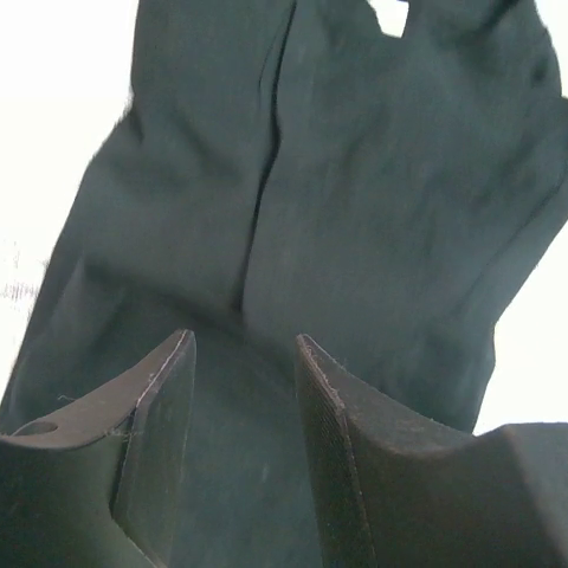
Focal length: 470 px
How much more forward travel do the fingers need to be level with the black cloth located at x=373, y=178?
about 0.126 m
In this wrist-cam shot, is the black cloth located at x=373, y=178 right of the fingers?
yes
